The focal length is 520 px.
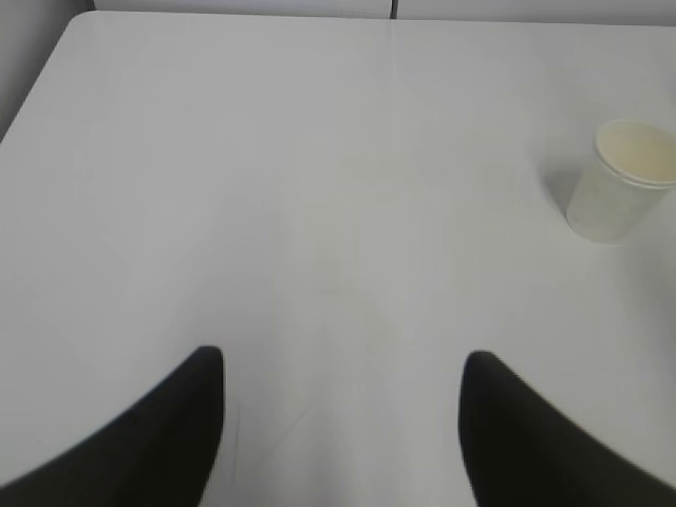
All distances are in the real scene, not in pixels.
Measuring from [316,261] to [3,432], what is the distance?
24.2cm

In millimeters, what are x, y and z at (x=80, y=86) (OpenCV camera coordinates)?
(-279, -163, 569)

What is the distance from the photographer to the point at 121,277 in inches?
16.29

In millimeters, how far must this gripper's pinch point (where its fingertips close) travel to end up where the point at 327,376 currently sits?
255

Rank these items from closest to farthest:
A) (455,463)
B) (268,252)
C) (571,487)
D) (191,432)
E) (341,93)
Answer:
(571,487), (191,432), (455,463), (268,252), (341,93)

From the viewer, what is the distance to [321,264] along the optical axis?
0.429 m

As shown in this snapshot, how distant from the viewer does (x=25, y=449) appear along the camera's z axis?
330mm

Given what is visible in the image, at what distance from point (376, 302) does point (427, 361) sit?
0.060 m

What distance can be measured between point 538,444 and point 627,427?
324mm

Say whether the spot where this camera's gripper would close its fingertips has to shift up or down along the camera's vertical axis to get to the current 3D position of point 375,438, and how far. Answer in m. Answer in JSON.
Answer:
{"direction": "down", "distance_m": 0.100}

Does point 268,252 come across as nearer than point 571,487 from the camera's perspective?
No

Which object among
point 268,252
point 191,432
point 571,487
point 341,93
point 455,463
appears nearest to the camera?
point 571,487

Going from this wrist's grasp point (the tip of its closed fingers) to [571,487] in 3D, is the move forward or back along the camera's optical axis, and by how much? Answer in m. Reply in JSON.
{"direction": "back", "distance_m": 0.050}

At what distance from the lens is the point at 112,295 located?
403 millimetres

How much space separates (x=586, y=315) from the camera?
40.2 centimetres

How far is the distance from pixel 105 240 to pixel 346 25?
1.354 ft

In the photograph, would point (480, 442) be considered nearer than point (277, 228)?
Yes

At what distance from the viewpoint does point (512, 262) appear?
43.4 cm

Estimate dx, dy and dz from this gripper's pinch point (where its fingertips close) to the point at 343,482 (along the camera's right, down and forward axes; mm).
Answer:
(1, 120, 202)

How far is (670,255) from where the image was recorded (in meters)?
0.440

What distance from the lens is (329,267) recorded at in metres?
0.426

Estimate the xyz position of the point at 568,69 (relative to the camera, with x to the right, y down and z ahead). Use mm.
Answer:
(270, -196, 613)

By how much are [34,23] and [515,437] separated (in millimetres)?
715

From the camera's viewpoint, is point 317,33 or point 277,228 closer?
point 277,228

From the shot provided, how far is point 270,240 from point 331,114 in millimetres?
179

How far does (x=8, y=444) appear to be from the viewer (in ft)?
1.087

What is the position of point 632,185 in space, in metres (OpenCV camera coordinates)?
(0.218, -0.038, 0.388)
